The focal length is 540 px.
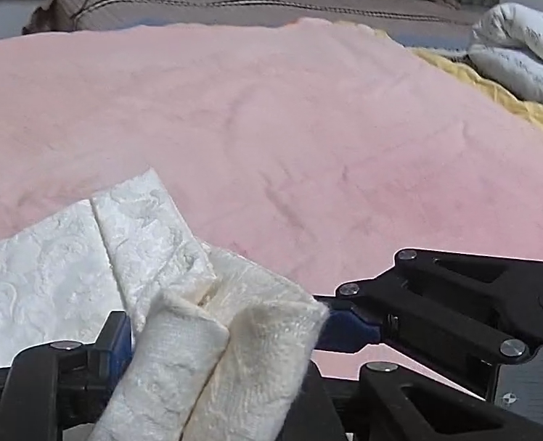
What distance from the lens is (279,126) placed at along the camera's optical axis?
479 millimetres

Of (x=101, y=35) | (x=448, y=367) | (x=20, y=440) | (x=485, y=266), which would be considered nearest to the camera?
(x=20, y=440)

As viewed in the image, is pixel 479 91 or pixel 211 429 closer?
pixel 211 429

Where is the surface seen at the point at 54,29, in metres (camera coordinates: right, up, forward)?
(-0.493, 0.448, 1.133)

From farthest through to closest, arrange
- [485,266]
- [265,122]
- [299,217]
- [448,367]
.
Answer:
1. [265,122]
2. [299,217]
3. [485,266]
4. [448,367]

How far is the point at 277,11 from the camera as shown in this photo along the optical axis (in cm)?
120.4

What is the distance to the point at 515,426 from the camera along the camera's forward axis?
7.2 cm

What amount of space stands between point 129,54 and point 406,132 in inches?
12.98

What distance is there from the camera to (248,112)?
496mm

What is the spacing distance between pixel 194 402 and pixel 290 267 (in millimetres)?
227

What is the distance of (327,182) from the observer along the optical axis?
0.41 meters

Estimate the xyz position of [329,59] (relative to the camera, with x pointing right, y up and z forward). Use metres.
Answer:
(0.080, 0.206, 0.680)

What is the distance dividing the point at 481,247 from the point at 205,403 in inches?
12.91

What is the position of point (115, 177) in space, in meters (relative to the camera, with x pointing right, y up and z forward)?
(-0.109, 0.030, 0.367)

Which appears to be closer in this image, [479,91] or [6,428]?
[6,428]

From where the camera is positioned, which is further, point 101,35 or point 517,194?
point 101,35

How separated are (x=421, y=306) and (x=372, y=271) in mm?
156

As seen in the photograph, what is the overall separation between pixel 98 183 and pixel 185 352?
0.946ft

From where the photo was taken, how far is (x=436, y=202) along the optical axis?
0.41 meters

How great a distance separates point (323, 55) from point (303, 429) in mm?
668

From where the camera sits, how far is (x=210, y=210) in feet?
1.14

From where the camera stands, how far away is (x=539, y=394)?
12.2cm

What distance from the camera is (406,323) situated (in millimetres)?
169
